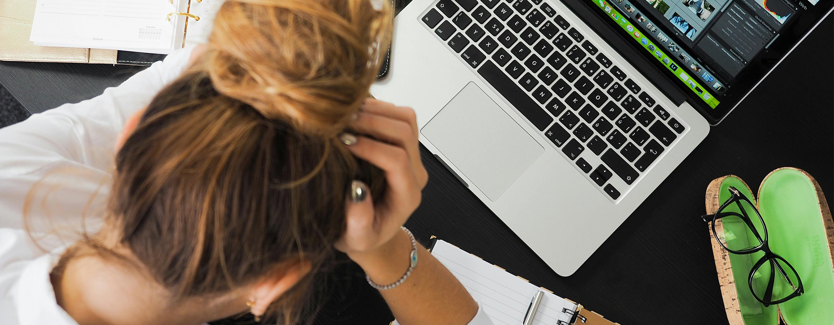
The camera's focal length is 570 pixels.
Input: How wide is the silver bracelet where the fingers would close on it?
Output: about 52 mm
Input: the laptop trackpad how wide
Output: about 109 mm
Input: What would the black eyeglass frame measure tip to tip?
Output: about 124 mm
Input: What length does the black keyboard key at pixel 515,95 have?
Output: about 96 mm
